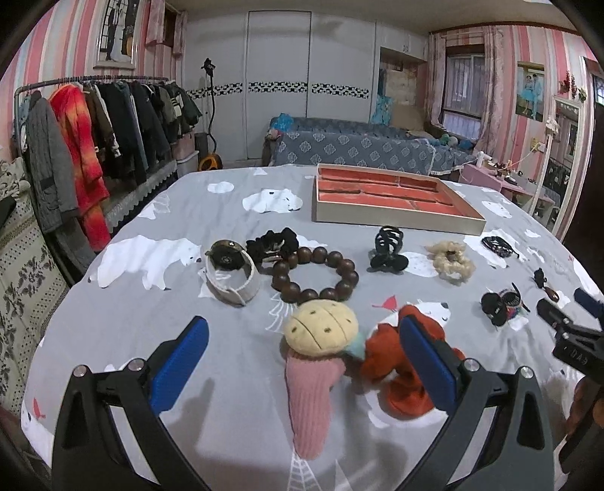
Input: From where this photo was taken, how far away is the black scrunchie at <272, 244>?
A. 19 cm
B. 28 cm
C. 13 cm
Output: B.
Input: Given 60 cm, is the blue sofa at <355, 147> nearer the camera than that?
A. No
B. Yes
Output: A.
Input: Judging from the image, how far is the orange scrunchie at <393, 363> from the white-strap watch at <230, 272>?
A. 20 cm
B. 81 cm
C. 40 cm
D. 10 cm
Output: A.
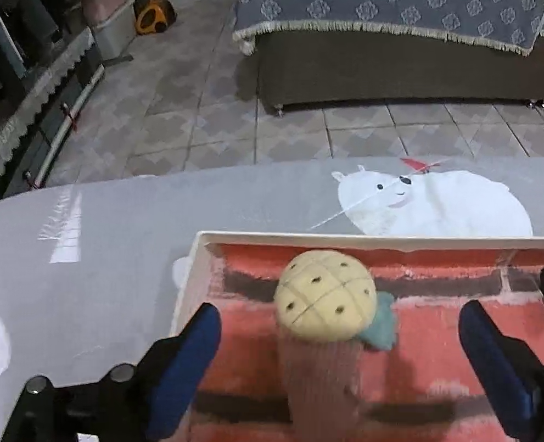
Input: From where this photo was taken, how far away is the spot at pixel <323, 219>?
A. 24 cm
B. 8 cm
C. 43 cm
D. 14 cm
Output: A.
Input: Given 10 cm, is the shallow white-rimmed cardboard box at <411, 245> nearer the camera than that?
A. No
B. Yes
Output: A.
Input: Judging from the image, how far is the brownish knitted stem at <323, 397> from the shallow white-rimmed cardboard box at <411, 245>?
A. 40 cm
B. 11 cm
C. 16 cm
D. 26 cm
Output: B.
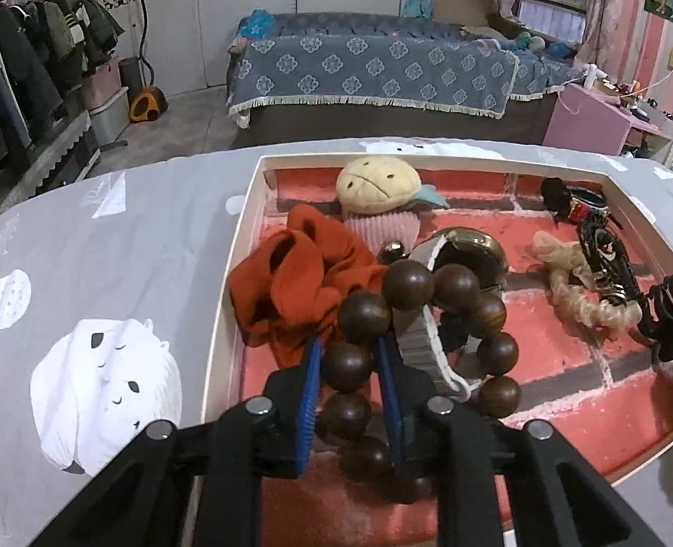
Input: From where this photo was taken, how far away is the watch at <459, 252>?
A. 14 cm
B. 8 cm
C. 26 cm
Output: A.
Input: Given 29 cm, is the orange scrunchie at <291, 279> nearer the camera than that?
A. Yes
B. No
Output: A.
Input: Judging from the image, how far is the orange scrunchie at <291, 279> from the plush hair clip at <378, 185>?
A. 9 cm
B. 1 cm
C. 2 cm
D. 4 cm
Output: A.
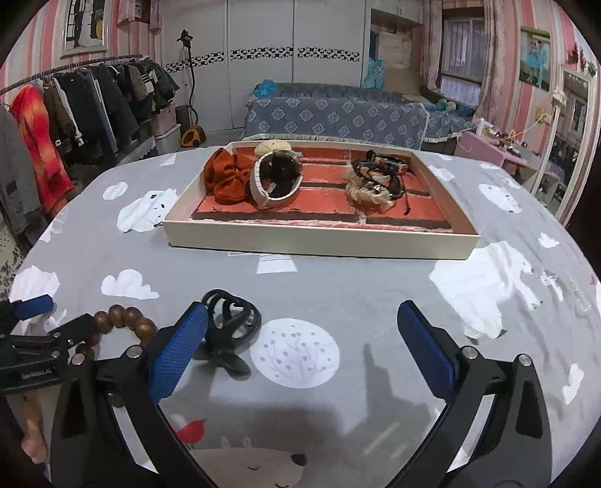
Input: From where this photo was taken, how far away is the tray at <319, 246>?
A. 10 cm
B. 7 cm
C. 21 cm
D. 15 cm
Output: C.
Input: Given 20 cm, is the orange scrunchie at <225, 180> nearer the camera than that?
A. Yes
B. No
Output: B.
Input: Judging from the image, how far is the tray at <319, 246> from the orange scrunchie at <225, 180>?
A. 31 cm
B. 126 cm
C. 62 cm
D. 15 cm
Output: D.
